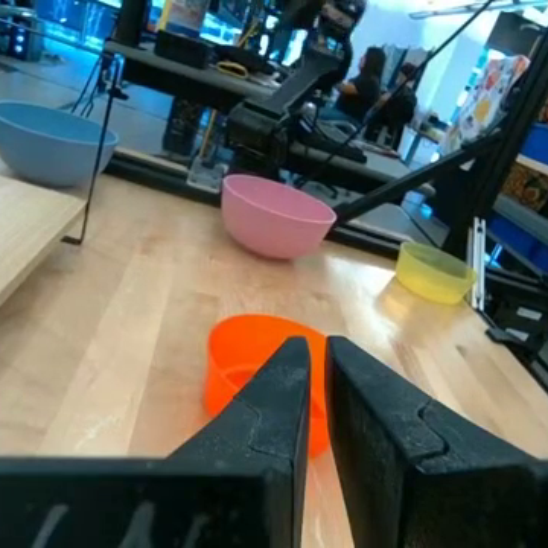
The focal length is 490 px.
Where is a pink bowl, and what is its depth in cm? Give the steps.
Pixel: (277, 219)
Endpoints: (222, 200), (322, 238)
Apparent size = √((322 − 222)² + (238 − 200)²) = 107 px
True size ≈ 13.0 cm
Distance from the camera = focal length × true size / apparent size = 490 × 13.0 / 107 = 59.5 cm
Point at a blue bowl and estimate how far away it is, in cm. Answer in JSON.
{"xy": [44, 139], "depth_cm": 54.6}
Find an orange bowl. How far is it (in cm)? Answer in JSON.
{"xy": [247, 335], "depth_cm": 37.8}
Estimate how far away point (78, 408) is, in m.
0.294
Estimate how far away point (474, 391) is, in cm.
48.4
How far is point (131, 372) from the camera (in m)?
0.340
